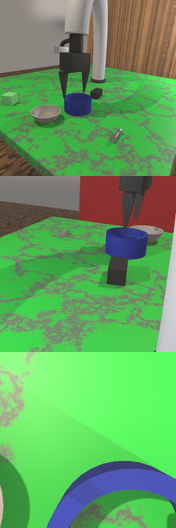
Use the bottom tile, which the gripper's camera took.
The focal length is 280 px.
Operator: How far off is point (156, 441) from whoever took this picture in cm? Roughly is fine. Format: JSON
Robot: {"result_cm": 19}
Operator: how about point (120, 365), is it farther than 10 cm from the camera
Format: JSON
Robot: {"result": true}
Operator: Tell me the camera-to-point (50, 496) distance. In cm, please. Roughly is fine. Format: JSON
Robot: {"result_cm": 20}
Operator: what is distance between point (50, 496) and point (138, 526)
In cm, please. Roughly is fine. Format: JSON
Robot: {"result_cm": 7}
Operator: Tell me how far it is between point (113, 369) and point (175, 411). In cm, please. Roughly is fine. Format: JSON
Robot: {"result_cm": 5}
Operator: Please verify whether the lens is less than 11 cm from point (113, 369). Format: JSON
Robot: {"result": false}
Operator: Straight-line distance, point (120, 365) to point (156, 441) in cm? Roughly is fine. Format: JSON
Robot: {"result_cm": 6}
